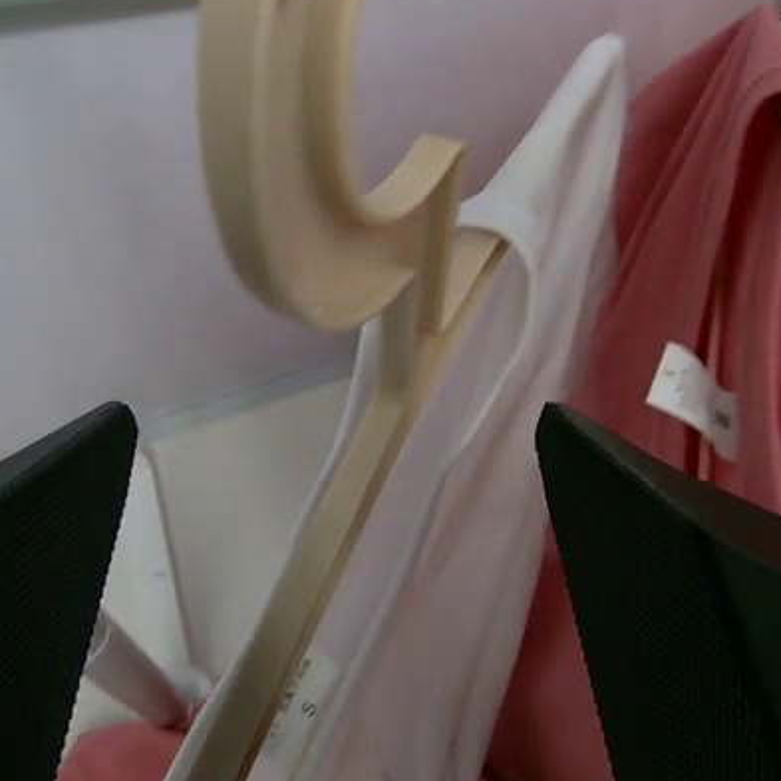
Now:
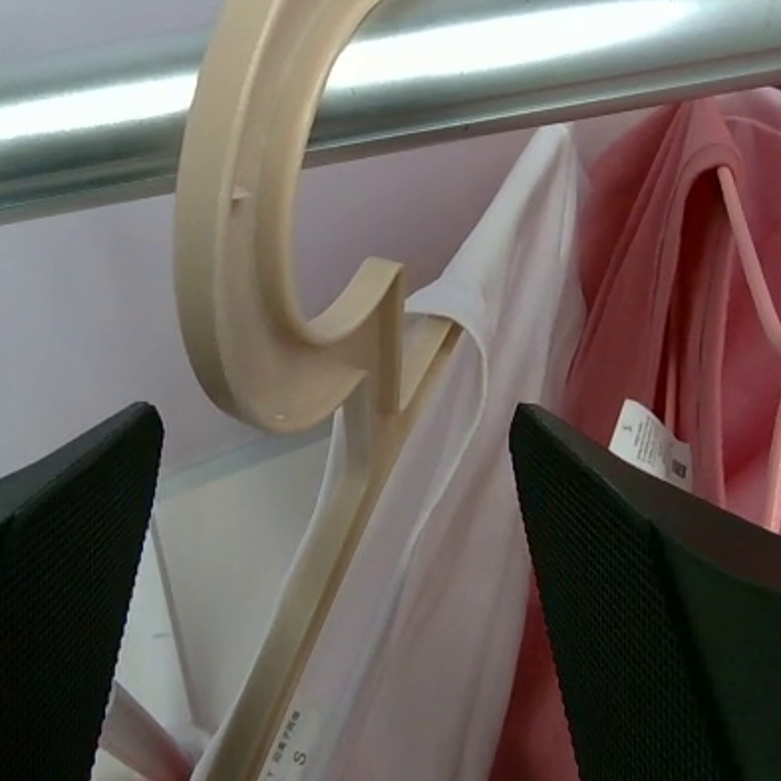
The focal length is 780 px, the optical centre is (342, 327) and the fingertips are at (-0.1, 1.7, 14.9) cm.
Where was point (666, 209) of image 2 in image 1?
[720, 142]
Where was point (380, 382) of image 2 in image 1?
[423, 292]
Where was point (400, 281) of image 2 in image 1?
[460, 163]
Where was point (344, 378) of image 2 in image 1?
[391, 276]
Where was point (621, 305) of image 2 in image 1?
[661, 245]
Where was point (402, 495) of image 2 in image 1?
[433, 428]
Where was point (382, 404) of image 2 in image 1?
[422, 321]
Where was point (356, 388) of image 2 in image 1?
[401, 292]
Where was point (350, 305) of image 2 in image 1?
[404, 184]
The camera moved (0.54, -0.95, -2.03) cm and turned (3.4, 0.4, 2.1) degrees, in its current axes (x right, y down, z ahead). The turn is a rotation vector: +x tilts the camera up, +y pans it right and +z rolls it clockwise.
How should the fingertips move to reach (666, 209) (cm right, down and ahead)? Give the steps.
In image 1: (720, 142)
Lens distortion: small
With the camera's turn undone = (720, 142) rotated by (-3.4, -0.4, -2.1) degrees = (703, 177)
Disparity in x = 703 - 666 = 37 px
Pixels from centre = 703 - 342 = 361 px
Depth = (focal length * move right - pixels from centre * move ahead) / disparity = (780 * 0.54 - 361 * (-2.03)) / 37 = (421.2 - (-732.83)) / 37 = 1154.03 / 37 = 31.2 cm
Right of the camera = (x - centre x) * depth / focal length = (666 - 342) * 31.2 / 780 = 13.0 cm
Down from the camera = (y - centre y) * depth / focal length = (209 - 327) * 31.2 / 780 = -4.7 cm
Offset = (right, down, depth) - fingertips = (13.0, -4.7, 31.2) - (-0.1, 1.7, 14.9) = (13.1, -6.4, 16.3) cm
Between the fingers? no
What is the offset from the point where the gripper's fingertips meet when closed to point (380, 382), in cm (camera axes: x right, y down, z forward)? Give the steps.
In image 1: (423, 292)
Lens distortion: small
With the camera's turn undone = (423, 292) rotated by (-3.4, -0.4, -2.1) degrees = (417, 335)
Disparity in y = 335 - 382 = -47 px
Pixels from centre = 335 - 327 = 8 px
Depth = (focal length * move down - pixels from centre * move ahead) / disparity = (780 * (-0.95) - 8 * (-2.03)) / (-47) = (-741 - (-16.24)) / (-47) = -724.76 / (-47) = 15.4 cm
Right of the camera = (x - centre x) * depth / focal length = (380 - 342) * 15.4 / 780 = 0.8 cm
Down from the camera = (y - centre y) * depth / focal length = (382 - 327) * 15.4 / 780 = 1.1 cm
Offset = (right, down, depth) - fingertips = (0.8, 1.1, 15.4) - (-0.1, 1.7, 14.9) = (0.9, -0.6, 0.5) cm
Between the fingers? maybe
